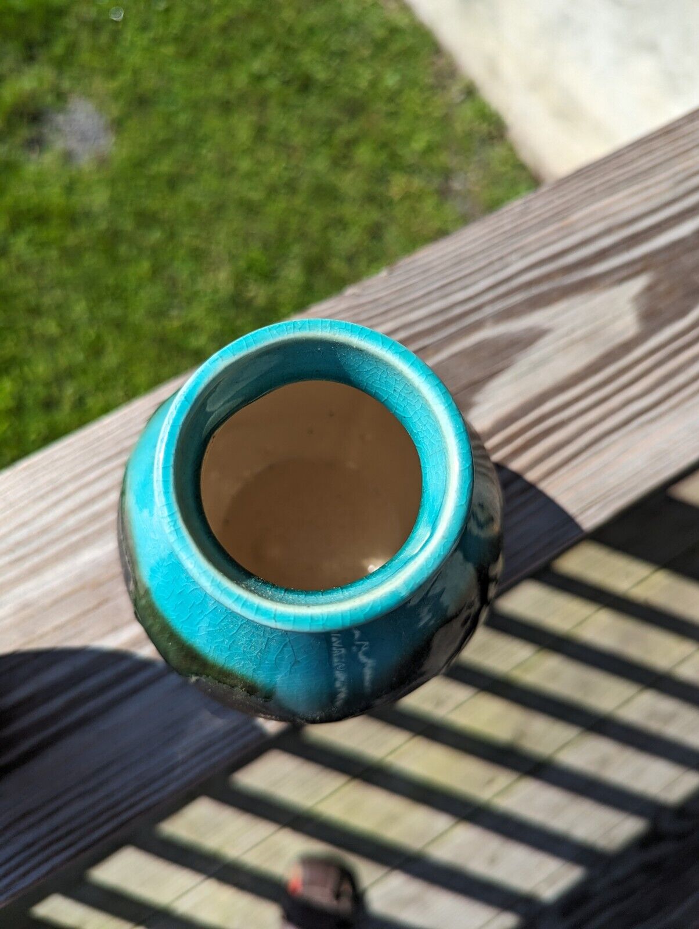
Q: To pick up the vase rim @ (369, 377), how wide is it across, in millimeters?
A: Approx. 82 millimeters
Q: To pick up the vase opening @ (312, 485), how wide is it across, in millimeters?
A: Approx. 66 millimeters
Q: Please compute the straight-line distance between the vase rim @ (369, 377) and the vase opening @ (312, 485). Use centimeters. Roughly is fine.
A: Approx. 8 centimeters
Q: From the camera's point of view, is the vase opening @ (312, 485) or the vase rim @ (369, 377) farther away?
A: The vase opening
